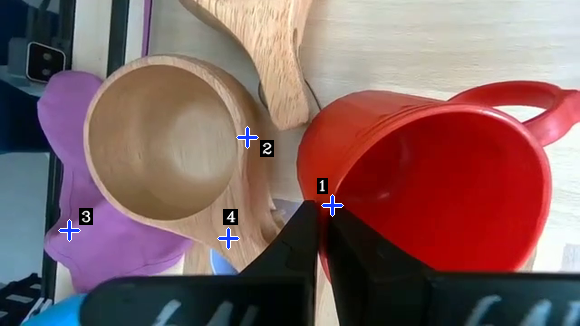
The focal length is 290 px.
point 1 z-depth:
99 mm
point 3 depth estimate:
362 mm
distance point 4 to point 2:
52 mm
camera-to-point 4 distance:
150 mm
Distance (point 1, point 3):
401 mm
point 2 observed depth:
150 mm
